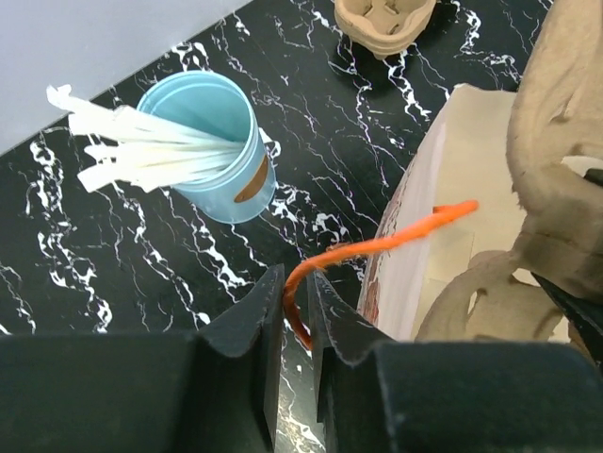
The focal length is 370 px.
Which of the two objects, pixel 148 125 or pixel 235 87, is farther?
pixel 235 87

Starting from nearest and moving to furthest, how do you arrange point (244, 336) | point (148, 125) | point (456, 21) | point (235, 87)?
1. point (244, 336)
2. point (148, 125)
3. point (235, 87)
4. point (456, 21)

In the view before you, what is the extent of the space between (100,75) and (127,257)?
23.9 centimetres

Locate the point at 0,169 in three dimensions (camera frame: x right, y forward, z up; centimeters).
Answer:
(-40.2, 48.2, 8.0)

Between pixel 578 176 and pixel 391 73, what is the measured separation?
392mm

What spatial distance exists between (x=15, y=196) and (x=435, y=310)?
54.9cm

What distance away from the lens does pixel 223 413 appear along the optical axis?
5.2 centimetres

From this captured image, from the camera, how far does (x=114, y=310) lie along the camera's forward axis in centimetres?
44.1

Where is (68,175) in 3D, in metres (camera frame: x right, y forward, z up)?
(-0.307, 0.476, 0.072)

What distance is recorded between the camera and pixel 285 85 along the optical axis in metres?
0.48

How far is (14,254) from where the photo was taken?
0.46 metres

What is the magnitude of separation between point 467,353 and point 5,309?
0.57m

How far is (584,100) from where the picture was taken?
0.14 m

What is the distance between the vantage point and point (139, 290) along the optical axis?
1.457 ft

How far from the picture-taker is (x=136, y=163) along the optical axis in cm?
25.5

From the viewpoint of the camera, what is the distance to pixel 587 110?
0.14m

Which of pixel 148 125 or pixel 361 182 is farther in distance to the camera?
pixel 361 182
